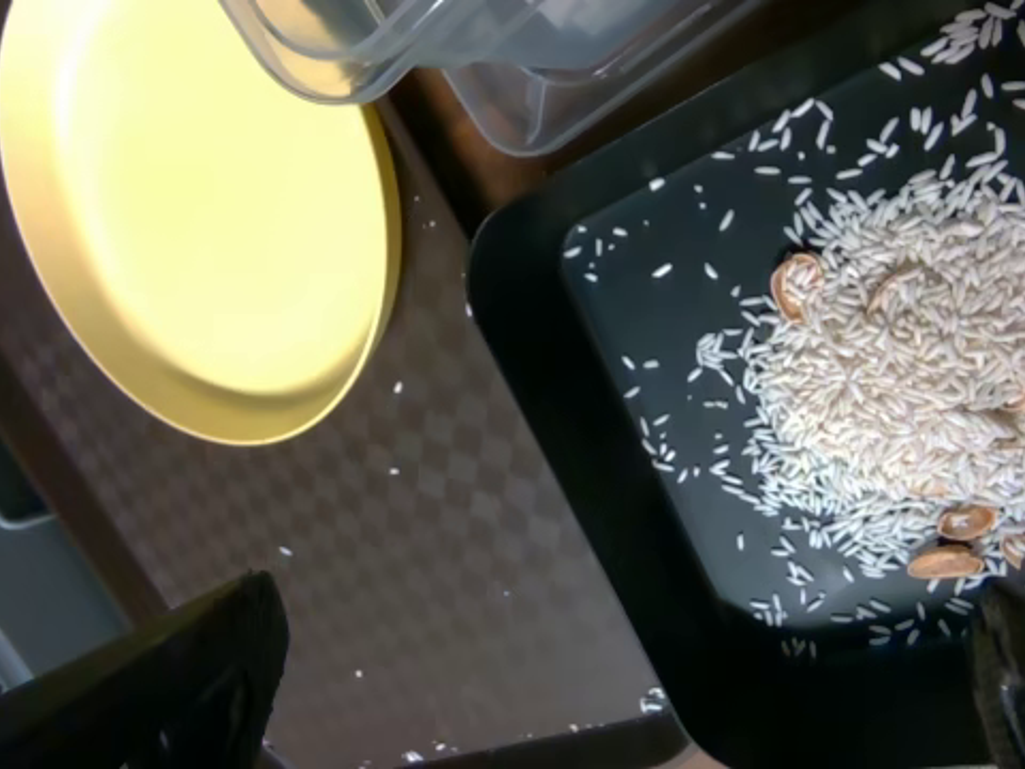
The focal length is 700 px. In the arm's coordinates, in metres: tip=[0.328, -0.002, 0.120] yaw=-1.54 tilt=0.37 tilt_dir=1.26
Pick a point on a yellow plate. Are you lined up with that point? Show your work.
Yellow plate: pixel (203, 189)
Where the gripper would land: (764, 377)
Gap right in the picture: about -0.219 m
Gap up in the picture: about 0.052 m
Picture right, in the arm's axes = (cos(yaw), sin(yaw)) = (cos(-1.54), sin(-1.54)) = (0.031, -1.000)
Picture up, in the arm's axes = (-sin(yaw), cos(yaw)) = (1.000, 0.031)
Move = gap right * picture right + gap up * picture up = -0.219 * (0.031, -1.000) + 0.052 * (1.000, 0.031) = (0.045, 0.221) m
New position = tip + move = (0.328, -0.002) + (0.045, 0.221) = (0.373, 0.219) m
Distance to move = sqrt(0.045^2 + 0.221^2) = 0.226 m
Lined up (within 0.02 m)? 0.226 >= 0.02, so no
